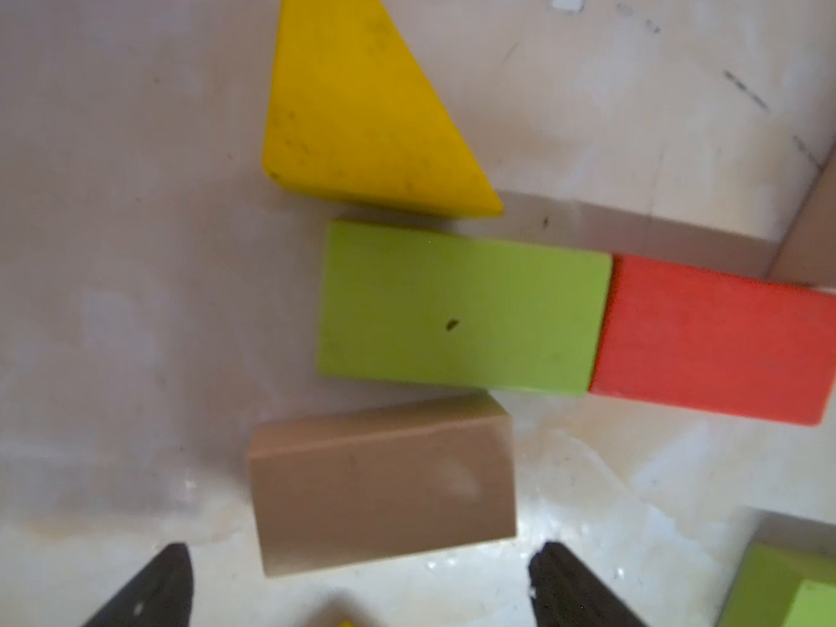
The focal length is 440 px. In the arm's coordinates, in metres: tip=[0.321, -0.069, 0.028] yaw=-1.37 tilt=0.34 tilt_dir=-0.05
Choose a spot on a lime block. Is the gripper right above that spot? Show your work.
Lime block: pixel (460, 309)
Going straight down, the gripper lands at: (360, 555)
Gap right in the picture ≈ 0.021 m
Gap up in the picture ≈ 0.053 m
Picture right, in the arm's axes = (cos(yaw), sin(yaw)) = (cos(-1.37), sin(-1.37)) = (0.199, -0.980)
Picture up, in the arm's axes = (-sin(yaw), cos(yaw)) = (0.980, 0.199)
Move = gap right × picture right + gap up × picture up = 0.021 × (0.199, -0.980) + 0.053 × (0.980, 0.199) = (0.056, -0.010) m
New position = tip + move = (0.321, -0.069) + (0.056, -0.010) = (0.377, -0.079) m
Distance to move = √(0.056² + (-0.010)²) = 0.057 m
Lined up (within 0.02 m)? 0.057 ≥ 0.02, so no
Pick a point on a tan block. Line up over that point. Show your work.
Tan block: pixel (378, 482)
Going straight down, the gripper lands at: (360, 555)
Gap right in the picture ≈ 0.004 m
Gap up in the picture ≈ 0.016 m
Picture right, in the arm's axes = (cos(yaw), sin(yaw)) = (cos(-1.37), sin(-1.37)) = (0.199, -0.980)
Picture up, in the arm's axes = (-sin(yaw), cos(yaw)) = (0.980, 0.199)
Move = gap right × picture right + gap up × picture up = 0.004 × (0.199, -0.980) + 0.016 × (0.980, 0.199) = (0.016, -0.001) m
New position = tip + move = (0.321, -0.069) + (0.016, -0.001) = (0.337, -0.070) m
Distance to move = √(0.016² + (-0.001)²) = 0.016 m
Lined up before moving (within 0.02 m)? 0.016 < 0.02, so yes
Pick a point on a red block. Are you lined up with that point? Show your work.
Red block: pixel (722, 341)
Going straight down, the gripper lands at: (360, 555)
Gap right in the picture ≈ 0.080 m
Gap up in the picture ≈ 0.045 m
Picture right, in the arm's axes = (cos(yaw), sin(yaw)) = (cos(-1.37), sin(-1.37)) = (0.199, -0.980)
Picture up, in the arm's axes = (-sin(yaw), cos(yaw)) = (0.980, 0.199)
Move = gap right × picture right + gap up × picture up = 0.080 × (0.199, -0.980) + 0.045 × (0.980, 0.199) = (0.060, -0.069) m
New position = tip + move = (0.321, -0.069) + (0.060, -0.069) = (0.381, -0.138) m
Distance to move = √(0.060² + (-0.069)²) = 0.091 m
Lined up (within 0.02 m)? 0.091 ≥ 0.02, so no
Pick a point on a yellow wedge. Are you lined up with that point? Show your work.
Yellow wedge: pixel (351, 95)
Going straight down, the gripper lands at: (360, 555)
Gap right in the picture ≈ -0.003 m
Gap up in the picture ≈ 0.086 m
Picture right, in the arm's axes = (cos(yaw), sin(yaw)) = (cos(-1.37), sin(-1.37)) = (0.199, -0.980)
Picture up, in the arm's axes = (-sin(yaw), cos(yaw)) = (0.980, 0.199)
Move = gap right × picture right + gap up × picture up = -0.003 × (0.199, -0.980) + 0.086 × (0.980, 0.199) = (0.084, 0.020) m
New position = tip + move = (0.321, -0.069) + (0.084, 0.020) = (0.405, -0.049) m
Distance to move = √(0.084² + 0.020²) = 0.086 m
Lined up (within 0.02 m)? 0.086 ≥ 0.02, so no
